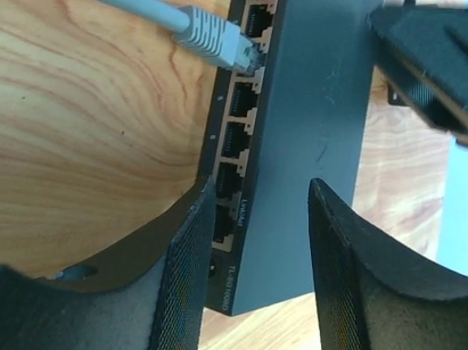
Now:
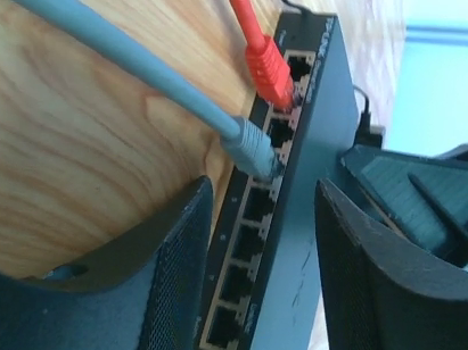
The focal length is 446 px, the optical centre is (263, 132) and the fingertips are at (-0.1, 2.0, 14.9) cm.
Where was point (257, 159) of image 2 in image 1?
[221, 51]
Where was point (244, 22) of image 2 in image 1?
out of view
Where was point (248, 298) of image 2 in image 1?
[240, 193]
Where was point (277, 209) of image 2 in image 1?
[261, 101]
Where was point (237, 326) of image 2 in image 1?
[231, 221]
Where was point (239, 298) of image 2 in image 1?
[232, 194]
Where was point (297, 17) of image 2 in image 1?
out of view
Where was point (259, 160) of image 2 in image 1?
[225, 52]
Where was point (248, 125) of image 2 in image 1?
[202, 15]
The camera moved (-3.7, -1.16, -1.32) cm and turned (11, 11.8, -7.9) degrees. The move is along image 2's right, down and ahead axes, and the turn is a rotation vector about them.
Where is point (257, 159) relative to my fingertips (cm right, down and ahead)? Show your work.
Same point in image 1: (221, 51)
Lens distortion: small
With the camera's turn undone = (221, 51) rotated by (-11, -11.8, 7.9) degrees = (133, 125)
Parallax in x = 133 - 257 = -124 px
Pixels from centre = 133 - 263 = -130 px
Depth = (focal length * move right - pixels from centre * move ahead) / parallax = (446 * (-3.7) - (-130) * (-1.32)) / (-124) = (-1650.2 - 171.6) / (-124) = -1821.8 / (-124) = 14.7 cm
Right of the camera = (x - centre x) * depth / focal length = (257 - 263) * 14.7 / 446 = -0.2 cm
Down from the camera = (y - centre y) * depth / focal length = (159 - 132) * 14.7 / 446 = 0.9 cm
From the fingertips = (right, down, depth) - fingertips = (-0.2, 0.9, 14.7) - (-0.1, 2.0, 14.9) = (-0.1, -1.1, -0.2) cm
Between the fingers? maybe
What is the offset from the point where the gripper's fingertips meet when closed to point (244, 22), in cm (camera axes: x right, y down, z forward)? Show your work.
Same point in image 1: out of view, so can't triangulate
Estimated depth ~ 13.9 cm
Right of the camera = (x - centre x) * depth / focal length = (244 - 263) * 13.9 / 446 = -0.6 cm
Down from the camera = (y - centre y) * depth / focal length = (22 - 132) * 13.9 / 446 = -3.4 cm
From the fingertips = (right, down, depth) - fingertips = (-0.6, -3.4, 13.9) - (-0.1, 2.0, 14.9) = (-0.5, -5.4, -1.0) cm
Between the fingers? no
